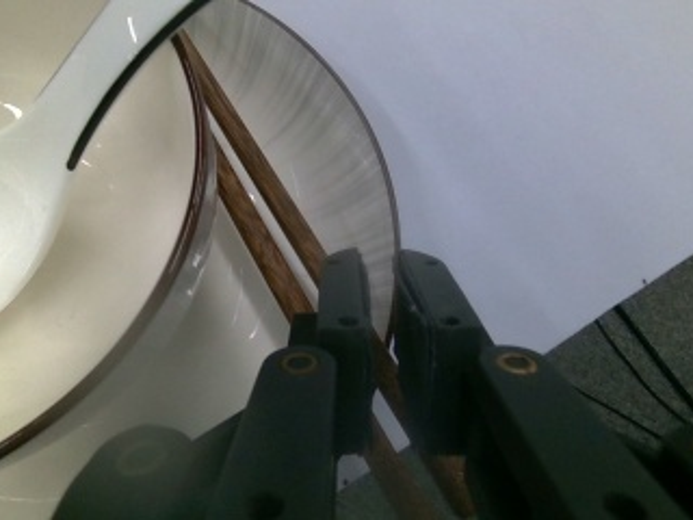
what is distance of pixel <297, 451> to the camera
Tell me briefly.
About 0.053 meters.
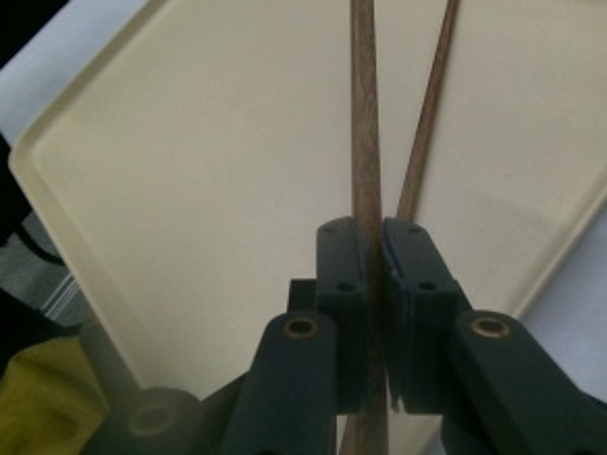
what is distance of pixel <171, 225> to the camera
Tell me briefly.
About 0.255 meters.
